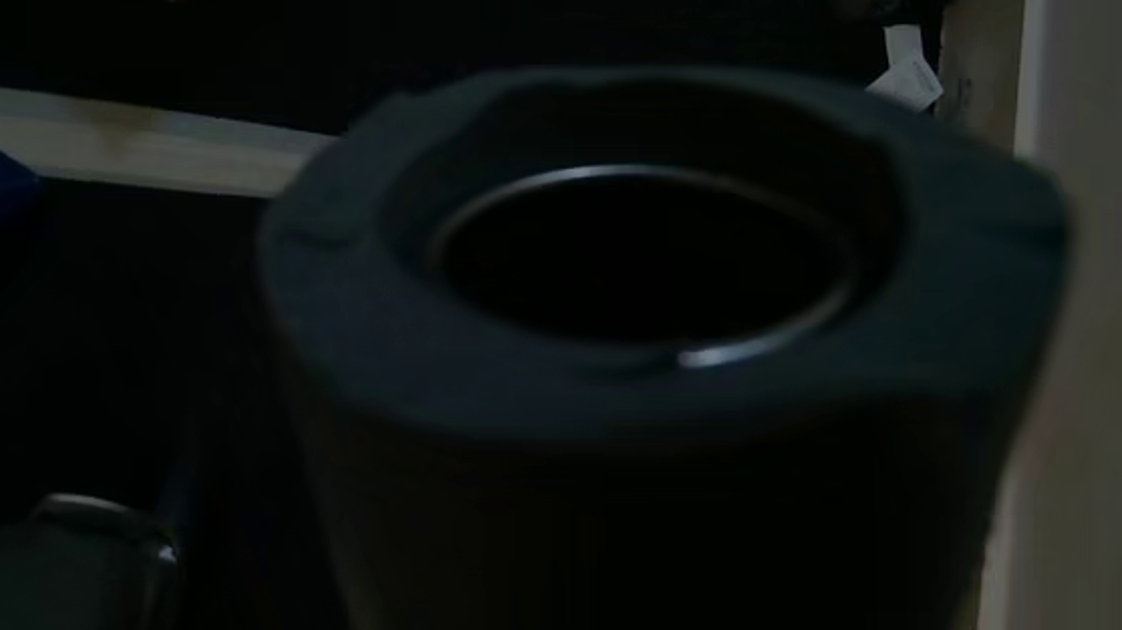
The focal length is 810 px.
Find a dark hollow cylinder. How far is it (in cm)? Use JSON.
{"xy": [657, 393], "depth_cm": 5.6}
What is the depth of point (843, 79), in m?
0.583
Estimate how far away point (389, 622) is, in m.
0.068
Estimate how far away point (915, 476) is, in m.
0.058
